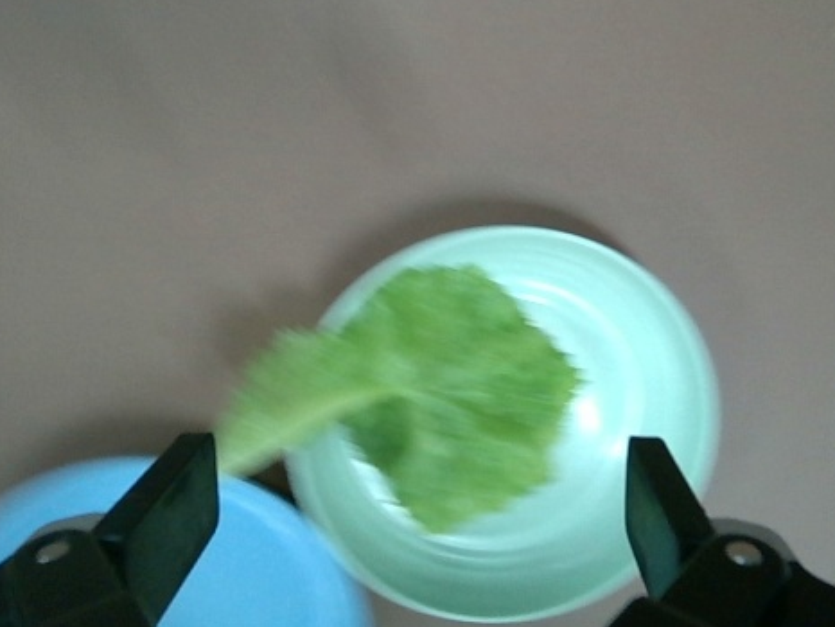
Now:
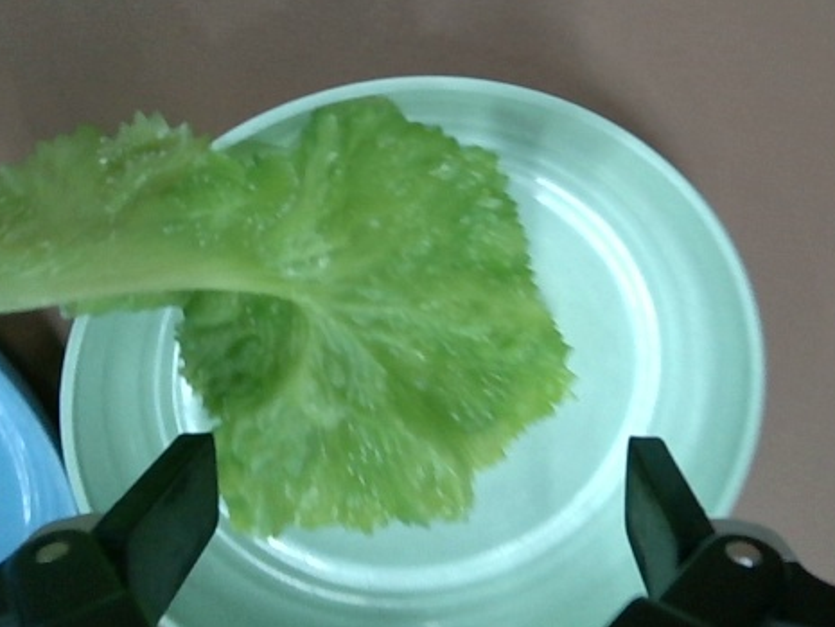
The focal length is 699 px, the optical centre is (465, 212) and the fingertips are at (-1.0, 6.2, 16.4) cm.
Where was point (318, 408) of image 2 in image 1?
[438, 447]
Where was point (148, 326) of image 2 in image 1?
[333, 441]
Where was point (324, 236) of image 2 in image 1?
[400, 352]
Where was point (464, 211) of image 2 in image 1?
[471, 302]
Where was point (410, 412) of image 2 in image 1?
[492, 429]
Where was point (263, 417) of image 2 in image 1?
[411, 465]
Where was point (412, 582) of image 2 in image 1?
[543, 533]
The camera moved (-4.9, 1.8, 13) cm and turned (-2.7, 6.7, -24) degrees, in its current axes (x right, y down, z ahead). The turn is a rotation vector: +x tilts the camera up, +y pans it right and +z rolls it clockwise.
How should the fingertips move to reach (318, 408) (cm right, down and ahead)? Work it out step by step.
Same point in image 1: (438, 447)
Lens distortion: small
With the camera's turn undone = (438, 447) rotated by (2.7, -6.7, 24) degrees = (271, 368)
Parallax in x = 271 − 318 = -47 px
Pixels from centre = 271 − 465 = -194 px
Depth = (focal length × move right − pixels from centre × move ahead) / parallax = (699 × (-4.9) − (-194) × 13) / (-47) = (-3425.1 − (-2522)) / (-47) = -903.1 / (-47) = 19.2 cm
Right of the camera = (x − centre x) × depth / focal length = (318 − 465) × 19.2 / 699 = -4.0 cm
Down from the camera = (y − centre y) × depth / focal length = (408 − 212) × 19.2 / 699 = 5.4 cm
Offset = (right, down, depth) − fingertips = (-4.0, 5.4, 19.2) − (-1.0, 6.2, 16.4) = (-3.0, -0.8, 2.8) cm
If I closed now, would that point be between the fingertips? no
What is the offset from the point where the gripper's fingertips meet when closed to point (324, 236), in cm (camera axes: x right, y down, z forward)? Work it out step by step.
Same point in image 1: (400, 352)
Lens distortion: small
With the camera's turn undone = (400, 352) rotated by (2.7, -6.7, 24) degrees = (274, 266)
Parallax in x = 274 − 324 = -50 px
Pixels from centre = 274 − 465 = -191 px
Depth = (focal length × move right − pixels from centre × move ahead) / parallax = (699 × (-4.9) − (-191) × 13) / (-50) = (-3425.1 − (-2483)) / (-50) = -942.1 / (-50) = 18.8 cm
Right of the camera = (x − centre x) × depth / focal length = (324 − 465) × 18.8 / 699 = -3.8 cm
Down from the camera = (y − centre y) × depth / focal length = (236 − 212) × 18.8 / 699 = 0.6 cm
Offset = (right, down, depth) − fingertips = (-3.8, 0.6, 18.8) − (-1.0, 6.2, 16.4) = (-2.8, -5.6, 2.4) cm
If I closed now, would that point be between the fingertips? no
